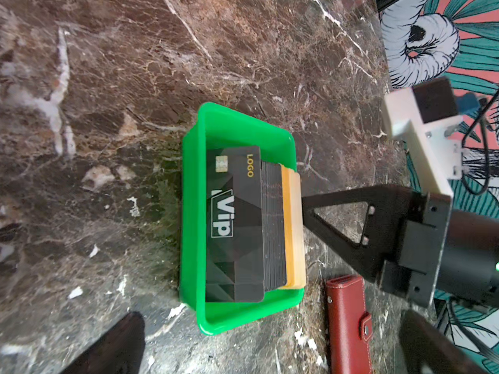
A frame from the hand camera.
<question>Would the dark grey VIP credit card at pixel (x=234, y=165) have a smaller row number than the marble in an image array where row 0 is the top?</question>
<answer>No.</answer>
<question>Should a person facing the camera turn right to look at the marble?</question>
<answer>Yes.</answer>
<question>If you cropped rows off the bottom of the photo one at a time, which of the marble or the dark grey VIP credit card at pixel (x=234, y=165) would disappear first?</question>
<answer>The dark grey VIP credit card.</answer>
<question>The marble should sit in the middle of the final image. Adding canvas is not allowed, only trimming: which side, right or left?</question>
<answer>Right.</answer>
